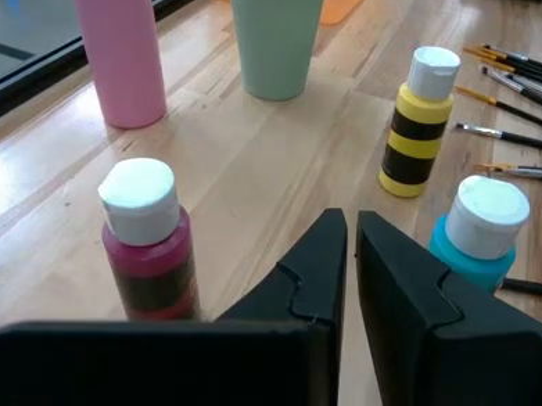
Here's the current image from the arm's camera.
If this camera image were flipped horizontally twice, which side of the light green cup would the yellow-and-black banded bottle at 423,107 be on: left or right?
Right.
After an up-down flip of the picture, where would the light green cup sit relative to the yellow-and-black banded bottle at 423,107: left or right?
Left.
